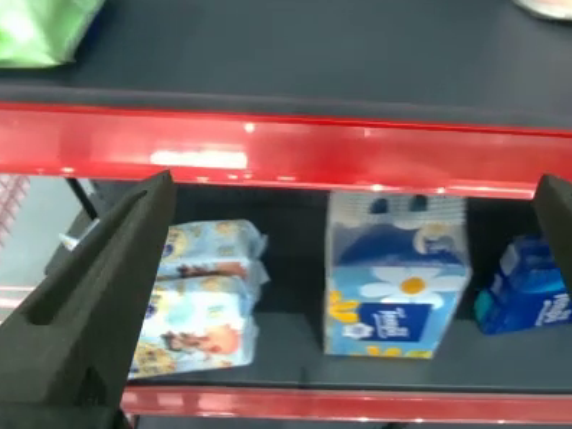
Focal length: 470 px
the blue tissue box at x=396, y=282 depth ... 0.473 meters.
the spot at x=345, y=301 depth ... 0.501 meters.
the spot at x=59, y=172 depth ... 0.272 meters.
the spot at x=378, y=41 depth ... 0.301 meters.
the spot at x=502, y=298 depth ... 0.567 meters.
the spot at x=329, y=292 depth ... 0.490 meters.
